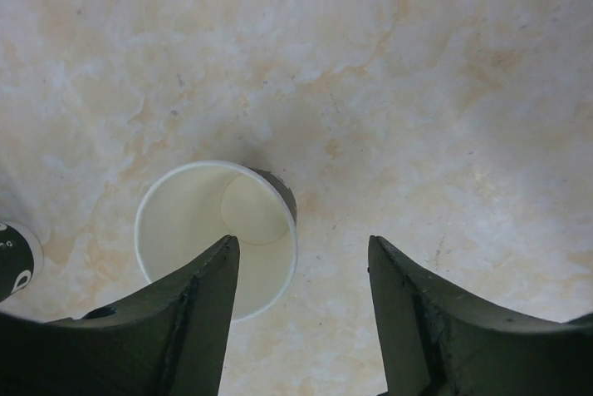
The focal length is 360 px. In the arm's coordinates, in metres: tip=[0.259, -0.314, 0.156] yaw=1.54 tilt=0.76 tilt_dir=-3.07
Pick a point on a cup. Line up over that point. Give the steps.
Cup: pixel (256, 208)
Where the gripper would land: (320, 203)
Gap right in the image ≈ -0.053 m
Gap up in the image ≈ -0.005 m
Image right, in the arm's axes = (cos(yaw), sin(yaw)) = (cos(1.54), sin(1.54)) = (0.031, 1.000)
Image up, in the arm's axes = (-sin(yaw), cos(yaw)) = (-1.000, 0.031)
Move = gap right × image right + gap up × image up = -0.053 × (0.031, 1.000) + (-0.005) × (-1.000, 0.031) = (0.003, -0.053) m
Target = tip + move = (0.259, -0.314) + (0.003, -0.053) = (0.262, -0.367) m
Distance to move = √(0.003² + (-0.053)²) = 0.053 m
Lined up already (within 0.02 m)? 0.053 ≥ 0.02, so no
